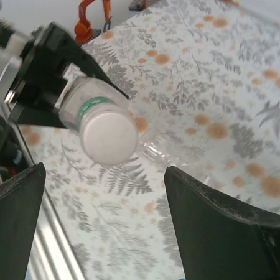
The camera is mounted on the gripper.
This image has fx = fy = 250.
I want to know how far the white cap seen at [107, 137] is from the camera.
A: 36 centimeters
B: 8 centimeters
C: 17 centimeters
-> C: 17 centimeters
